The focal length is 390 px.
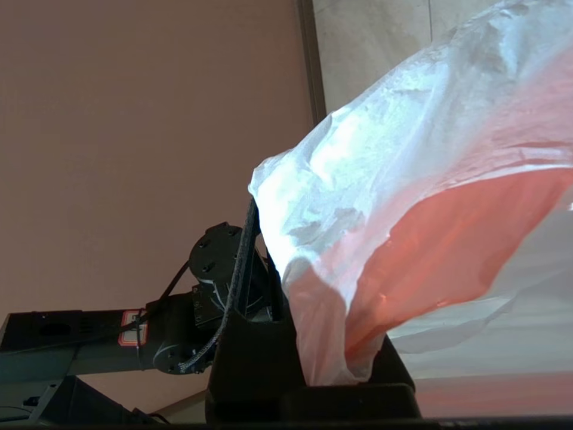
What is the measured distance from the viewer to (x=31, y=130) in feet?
2.11

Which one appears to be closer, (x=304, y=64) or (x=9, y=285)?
(x=9, y=285)

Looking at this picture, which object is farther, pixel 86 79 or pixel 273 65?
pixel 273 65

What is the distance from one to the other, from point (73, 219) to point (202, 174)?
0.884 ft

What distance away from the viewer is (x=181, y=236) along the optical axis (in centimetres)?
80.0

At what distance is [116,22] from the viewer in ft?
2.27

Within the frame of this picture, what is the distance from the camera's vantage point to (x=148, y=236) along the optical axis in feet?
2.50

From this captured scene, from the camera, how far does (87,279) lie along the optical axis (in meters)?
0.72

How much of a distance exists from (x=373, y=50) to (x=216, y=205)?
1.466ft

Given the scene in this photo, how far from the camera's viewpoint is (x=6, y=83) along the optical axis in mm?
616

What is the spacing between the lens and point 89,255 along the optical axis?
28.13 inches

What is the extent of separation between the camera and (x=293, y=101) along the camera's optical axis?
2.941 feet

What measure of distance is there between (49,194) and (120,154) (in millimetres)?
148

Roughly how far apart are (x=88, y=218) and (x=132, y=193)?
96 mm

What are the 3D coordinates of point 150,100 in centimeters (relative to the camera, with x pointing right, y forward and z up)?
(-27.0, 73.9, 22.6)

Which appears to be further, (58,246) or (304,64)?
(304,64)

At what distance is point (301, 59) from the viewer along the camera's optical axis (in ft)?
2.94

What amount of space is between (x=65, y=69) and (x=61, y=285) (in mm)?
401

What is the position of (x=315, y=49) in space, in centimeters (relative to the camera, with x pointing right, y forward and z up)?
(6.4, 90.2, 38.5)

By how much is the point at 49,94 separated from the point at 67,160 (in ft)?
0.40

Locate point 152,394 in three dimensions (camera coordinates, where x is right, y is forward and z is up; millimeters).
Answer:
(-292, 807, -390)
